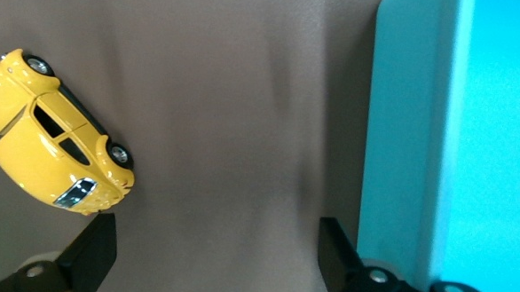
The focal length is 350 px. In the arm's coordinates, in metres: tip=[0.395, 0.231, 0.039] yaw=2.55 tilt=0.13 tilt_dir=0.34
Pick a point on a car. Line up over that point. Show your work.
Car: at (45, 147)
Where the gripper would land: (227, 194)
Error right in the picture ≈ -0.090 m
Error up in the picture ≈ 0.039 m
Picture right, in the arm's axes = (cos(yaw), sin(yaw)) = (cos(2.55), sin(2.55)) = (-0.830, 0.558)
Picture up, in the arm's axes = (-sin(yaw), cos(yaw)) = (-0.558, -0.830)
Move = error right * picture right + error up * picture up = -0.090 * (-0.830, 0.558) + 0.039 * (-0.558, -0.830) = (0.053, -0.083) m
Target = tip + move = (0.395, 0.231) + (0.053, -0.083) = (0.448, 0.148) m
Length of the move = sqrt(0.053^2 + (-0.083)^2) = 0.098 m
Already lined up (within 0.02 m)? 0.098 >= 0.02, so no
